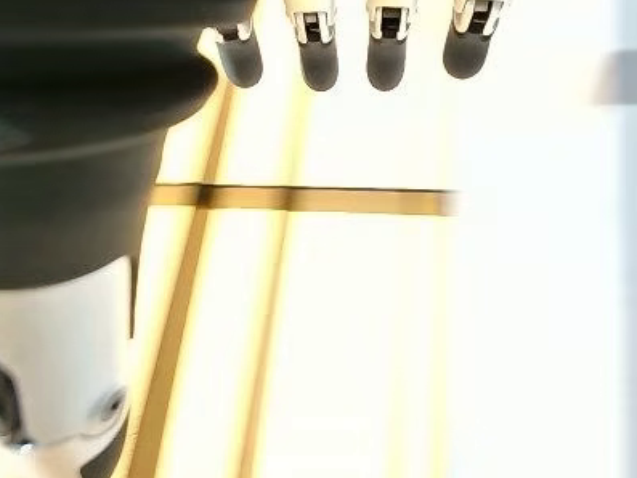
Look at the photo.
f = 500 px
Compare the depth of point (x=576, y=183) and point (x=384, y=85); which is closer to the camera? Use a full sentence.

Measured from the camera, the closer of point (x=576, y=183) and point (x=384, y=85) is point (x=576, y=183).

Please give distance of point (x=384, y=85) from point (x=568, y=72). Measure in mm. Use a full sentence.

Point (x=384, y=85) and point (x=568, y=72) are 65 mm apart.

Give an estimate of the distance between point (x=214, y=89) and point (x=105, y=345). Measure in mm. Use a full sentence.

Going straight from point (x=214, y=89) to point (x=105, y=345) covers 45 mm.

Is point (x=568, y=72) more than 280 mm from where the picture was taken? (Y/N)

N

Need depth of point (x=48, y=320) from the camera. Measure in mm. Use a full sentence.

The picture puts point (x=48, y=320) at a depth of 71 mm.

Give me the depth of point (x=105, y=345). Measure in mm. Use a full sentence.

Point (x=105, y=345) sits 81 mm from the camera.

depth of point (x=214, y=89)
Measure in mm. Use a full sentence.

From the lens, point (x=214, y=89) is about 84 mm away.

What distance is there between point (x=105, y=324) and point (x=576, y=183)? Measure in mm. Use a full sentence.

distance from point (x=105, y=324) to point (x=576, y=183) is roughly 121 mm

